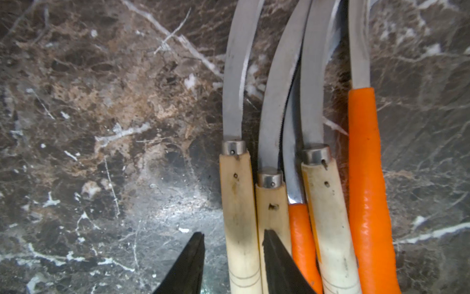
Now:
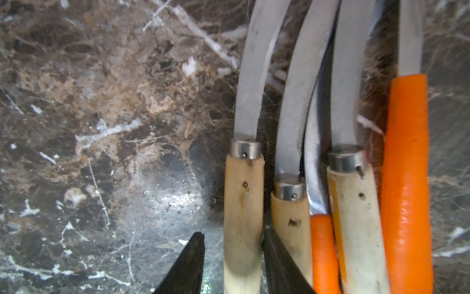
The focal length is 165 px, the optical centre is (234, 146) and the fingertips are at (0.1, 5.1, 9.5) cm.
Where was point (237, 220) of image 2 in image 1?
[232, 206]
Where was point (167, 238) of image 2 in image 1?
[168, 227]
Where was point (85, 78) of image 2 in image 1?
[106, 90]
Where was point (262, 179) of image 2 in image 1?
[249, 172]
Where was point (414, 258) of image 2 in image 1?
[376, 240]
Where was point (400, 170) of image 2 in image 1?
[359, 163]
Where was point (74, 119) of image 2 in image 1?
[95, 123]
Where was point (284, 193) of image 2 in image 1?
[265, 182]
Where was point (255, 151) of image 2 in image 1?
[241, 148]
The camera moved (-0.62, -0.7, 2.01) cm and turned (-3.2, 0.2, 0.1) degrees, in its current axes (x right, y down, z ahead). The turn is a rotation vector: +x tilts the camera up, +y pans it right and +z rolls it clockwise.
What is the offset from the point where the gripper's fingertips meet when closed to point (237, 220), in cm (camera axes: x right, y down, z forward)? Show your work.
Same point in image 1: (232, 206)
Lens distortion: small
Without the rotation = (232, 206) rotated by (3.2, -0.2, -0.1) degrees = (232, 196)
Parallax in y = 196 - 220 = -24 px
Pixels from centre = 196 - 146 = 50 px
Depth = (focal length * move down - pixels from centre * move ahead) / parallax = (165 * (-0.7) - 50 * 2.01) / (-24) = (-115.5 - 100.5) / (-24) = -216 / (-24) = 9.0 cm
Right of the camera ~ 0.2 cm
Down from the camera ~ 3.8 cm
Offset = (right, down, depth) - fingertips = (0.2, 3.8, 9.0) - (0.1, 5.1, 9.5) = (0.1, -1.3, -0.5) cm
Between the fingers? maybe
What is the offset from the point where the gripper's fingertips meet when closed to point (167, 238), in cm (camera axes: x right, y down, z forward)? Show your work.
Same point in image 1: (168, 227)
Lens distortion: small
Without the rotation = (168, 227) rotated by (3.2, -0.2, -0.1) degrees = (169, 216)
Parallax in y = 216 - 238 = -22 px
Pixels from centre = 216 - 146 = 70 px
Depth = (focal length * move down - pixels from centre * move ahead) / parallax = (165 * (-0.7) - 70 * 2.01) / (-22) = (-115.5 - 140.7) / (-22) = -256.2 / (-22) = 11.6 cm
Right of the camera ~ -4.7 cm
Down from the camera ~ 6.1 cm
Offset = (right, down, depth) - fingertips = (-4.7, 6.1, 11.6) - (0.1, 5.1, 9.5) = (-4.8, 1.0, 2.1) cm
Between the fingers? no
